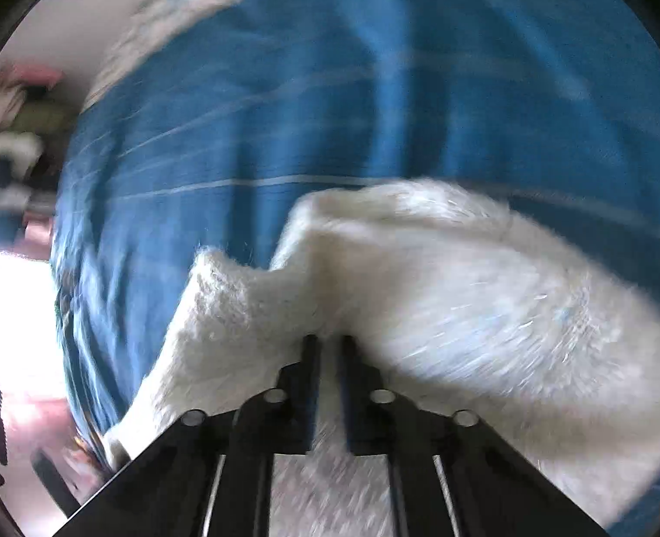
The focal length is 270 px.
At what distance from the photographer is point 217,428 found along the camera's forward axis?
6.4 centimetres

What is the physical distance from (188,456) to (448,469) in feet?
0.224

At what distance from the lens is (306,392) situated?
0.077 m

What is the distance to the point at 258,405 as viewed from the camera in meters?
0.068

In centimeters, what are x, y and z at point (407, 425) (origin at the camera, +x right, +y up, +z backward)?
(2.1, -4.2, -6.0)

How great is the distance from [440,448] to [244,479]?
0.172 ft

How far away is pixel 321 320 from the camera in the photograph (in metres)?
0.108

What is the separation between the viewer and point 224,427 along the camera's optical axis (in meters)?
0.065

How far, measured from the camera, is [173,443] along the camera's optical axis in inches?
2.06

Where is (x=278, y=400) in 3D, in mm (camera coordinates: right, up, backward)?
(-15, -38, -69)

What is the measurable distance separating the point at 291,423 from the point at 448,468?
46 millimetres

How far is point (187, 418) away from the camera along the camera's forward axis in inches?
2.46

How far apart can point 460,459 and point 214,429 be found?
7.0 centimetres

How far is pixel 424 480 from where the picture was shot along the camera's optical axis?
0.137 ft

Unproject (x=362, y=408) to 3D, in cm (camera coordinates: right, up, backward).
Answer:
(1.0, -4.1, -7.1)

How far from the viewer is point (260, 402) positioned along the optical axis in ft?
0.226
